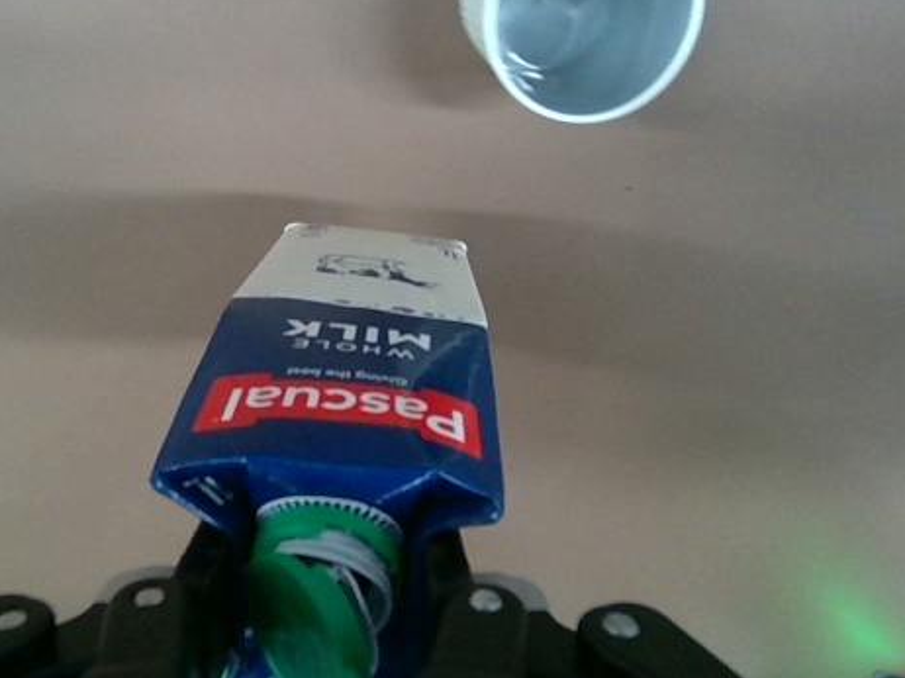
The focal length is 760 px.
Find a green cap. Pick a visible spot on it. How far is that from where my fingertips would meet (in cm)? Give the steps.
Where the fingertips would meet: pixel (332, 565), depth ≈ 16.4 cm
Green cap: pixel (316, 633), depth ≈ 12.7 cm
Ahead = object depth − fingertip depth = 12.7 − 16.4 = -3.7 cm
Right of the fingertips ≈ 0.0 cm
Down from the fingertips ≈ -0.3 cm
Distance = √(ahead² + right² + down²) = √((-3.7)² + 0.0² + (-0.3)²) = 3.7 cm
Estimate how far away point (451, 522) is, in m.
0.138
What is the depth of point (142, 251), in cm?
41.9
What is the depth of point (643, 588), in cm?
53.3
